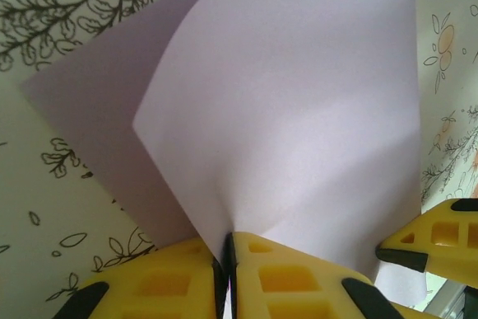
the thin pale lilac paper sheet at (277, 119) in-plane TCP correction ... Right 1.5 cm; up 3.5 cm
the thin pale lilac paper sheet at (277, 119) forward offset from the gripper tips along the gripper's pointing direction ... 1.3 cm
